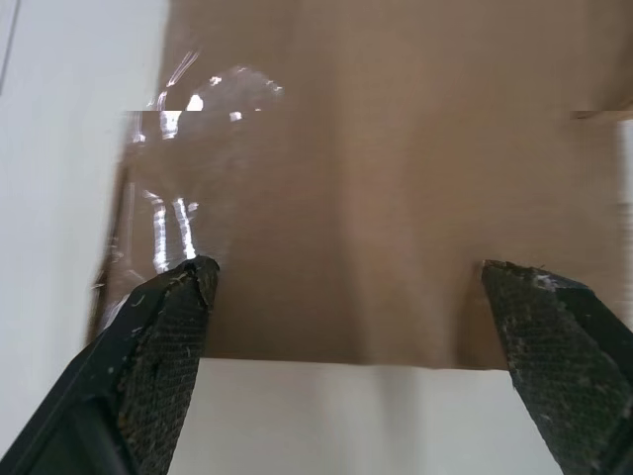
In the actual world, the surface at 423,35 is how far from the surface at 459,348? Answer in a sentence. The 3D distance between the surface at 423,35 and the surface at 459,348 comes to 8.8 cm.
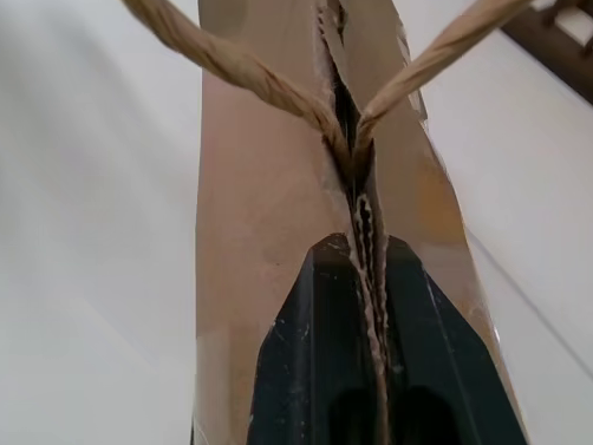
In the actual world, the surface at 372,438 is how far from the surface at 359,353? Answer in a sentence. The 3D distance between the surface at 372,438 and the surface at 359,353 comes to 1.2 cm.
